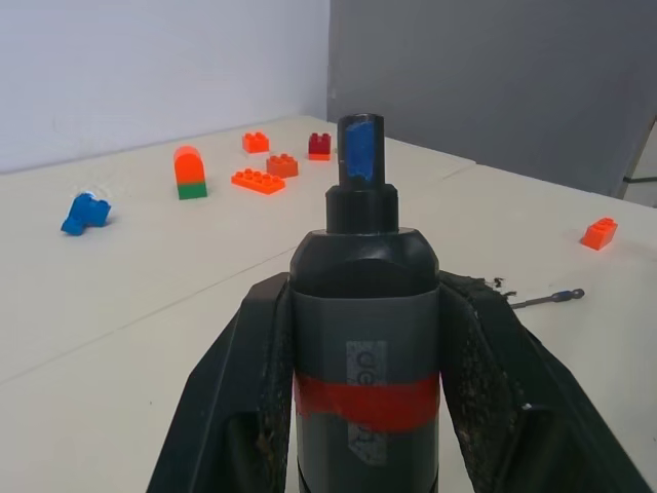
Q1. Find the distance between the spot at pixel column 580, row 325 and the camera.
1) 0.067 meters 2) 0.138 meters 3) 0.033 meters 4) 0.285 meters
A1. 4) 0.285 meters

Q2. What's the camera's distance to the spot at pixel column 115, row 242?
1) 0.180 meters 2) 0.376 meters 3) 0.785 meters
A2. 2) 0.376 meters

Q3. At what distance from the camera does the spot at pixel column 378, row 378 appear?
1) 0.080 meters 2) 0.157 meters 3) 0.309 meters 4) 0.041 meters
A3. 1) 0.080 meters

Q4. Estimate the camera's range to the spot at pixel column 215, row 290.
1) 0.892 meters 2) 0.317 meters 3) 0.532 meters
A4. 2) 0.317 meters

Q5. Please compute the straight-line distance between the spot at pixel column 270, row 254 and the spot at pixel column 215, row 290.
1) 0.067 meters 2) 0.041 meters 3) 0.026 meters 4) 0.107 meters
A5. 1) 0.067 meters

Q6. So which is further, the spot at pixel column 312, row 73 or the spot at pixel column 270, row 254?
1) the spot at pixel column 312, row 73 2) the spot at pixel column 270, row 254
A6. 1) the spot at pixel column 312, row 73

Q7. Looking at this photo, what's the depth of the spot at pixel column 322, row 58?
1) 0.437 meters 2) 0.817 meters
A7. 2) 0.817 meters

